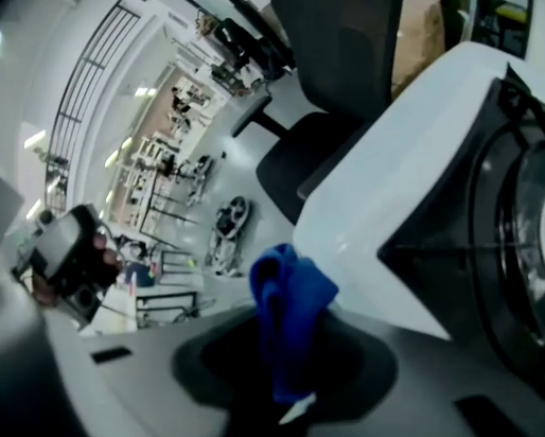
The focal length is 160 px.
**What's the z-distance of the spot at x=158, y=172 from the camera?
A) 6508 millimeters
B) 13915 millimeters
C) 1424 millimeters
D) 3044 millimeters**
D)

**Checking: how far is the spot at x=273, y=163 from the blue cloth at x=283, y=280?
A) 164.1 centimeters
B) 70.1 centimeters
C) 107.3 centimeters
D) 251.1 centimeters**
B)

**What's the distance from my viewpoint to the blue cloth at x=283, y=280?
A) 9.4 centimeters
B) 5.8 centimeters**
A)

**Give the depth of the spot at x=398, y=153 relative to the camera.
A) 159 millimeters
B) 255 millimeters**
A)

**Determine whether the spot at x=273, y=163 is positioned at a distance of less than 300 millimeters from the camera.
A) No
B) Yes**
A)

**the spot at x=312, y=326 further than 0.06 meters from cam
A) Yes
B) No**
A)

